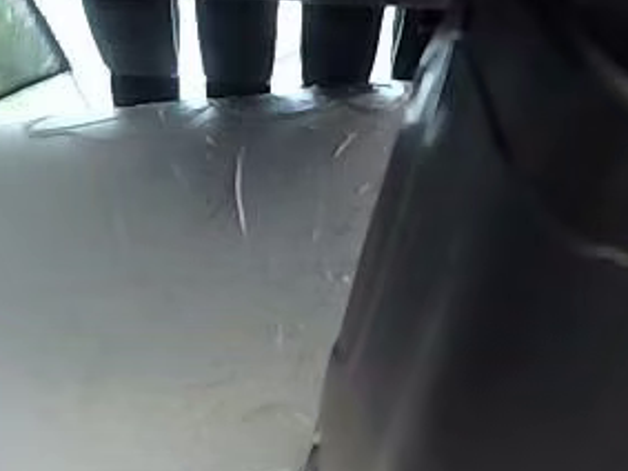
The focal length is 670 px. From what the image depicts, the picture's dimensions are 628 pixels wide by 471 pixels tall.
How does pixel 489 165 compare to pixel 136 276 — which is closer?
pixel 489 165

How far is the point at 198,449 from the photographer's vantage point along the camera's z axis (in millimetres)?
97

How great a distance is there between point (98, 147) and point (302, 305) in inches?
1.50

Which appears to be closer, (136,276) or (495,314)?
(495,314)

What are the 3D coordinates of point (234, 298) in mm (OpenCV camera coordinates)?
(-11, 8, 96)

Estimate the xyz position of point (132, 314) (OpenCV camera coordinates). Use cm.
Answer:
(-2.5, 1.0, 9.6)

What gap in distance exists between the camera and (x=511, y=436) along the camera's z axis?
6.3 cm

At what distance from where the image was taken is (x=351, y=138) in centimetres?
9.8

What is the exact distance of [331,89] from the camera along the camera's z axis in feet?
0.35

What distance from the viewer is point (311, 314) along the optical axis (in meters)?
0.10

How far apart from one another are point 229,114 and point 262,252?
22 millimetres

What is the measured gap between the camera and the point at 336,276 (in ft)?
0.31

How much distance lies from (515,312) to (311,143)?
0.05 meters

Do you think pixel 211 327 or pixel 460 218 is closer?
pixel 460 218

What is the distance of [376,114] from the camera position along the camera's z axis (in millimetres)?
101

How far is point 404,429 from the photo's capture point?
0.07 metres

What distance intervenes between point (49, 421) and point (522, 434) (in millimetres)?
66

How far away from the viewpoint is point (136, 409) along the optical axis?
0.10m

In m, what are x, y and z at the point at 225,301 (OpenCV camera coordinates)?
(-0.012, 0.009, 0.096)

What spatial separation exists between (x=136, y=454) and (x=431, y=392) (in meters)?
0.05

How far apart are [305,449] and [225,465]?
0.036 feet
